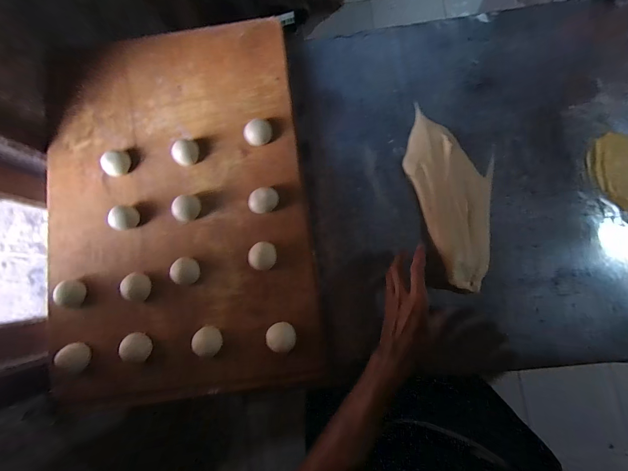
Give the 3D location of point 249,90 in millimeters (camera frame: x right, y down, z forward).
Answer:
(-115, -259, 496)

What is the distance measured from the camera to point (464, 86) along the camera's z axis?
502mm

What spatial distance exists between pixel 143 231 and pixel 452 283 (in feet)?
1.709

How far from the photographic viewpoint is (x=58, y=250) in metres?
0.460

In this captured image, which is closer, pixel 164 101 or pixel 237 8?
pixel 164 101

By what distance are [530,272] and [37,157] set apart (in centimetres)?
88.4

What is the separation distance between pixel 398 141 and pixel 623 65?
0.406 metres

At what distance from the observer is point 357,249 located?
47.2cm

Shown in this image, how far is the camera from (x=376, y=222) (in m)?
0.481

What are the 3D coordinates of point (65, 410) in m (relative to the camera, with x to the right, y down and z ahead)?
(-0.426, 0.300, 0.476)

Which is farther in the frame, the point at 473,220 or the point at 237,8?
the point at 237,8

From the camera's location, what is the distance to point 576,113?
1.553 feet

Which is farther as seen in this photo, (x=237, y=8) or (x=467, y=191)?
(x=237, y=8)

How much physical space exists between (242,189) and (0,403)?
51.8 cm

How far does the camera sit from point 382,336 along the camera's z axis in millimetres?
411

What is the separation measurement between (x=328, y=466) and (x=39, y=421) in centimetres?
46.4

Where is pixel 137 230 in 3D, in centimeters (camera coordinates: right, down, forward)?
(-29.9, -0.8, 46.9)

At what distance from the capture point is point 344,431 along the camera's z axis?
0.357m

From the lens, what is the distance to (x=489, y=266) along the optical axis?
0.466 m

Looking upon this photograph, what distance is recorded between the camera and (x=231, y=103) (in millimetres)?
494

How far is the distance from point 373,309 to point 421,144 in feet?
0.972
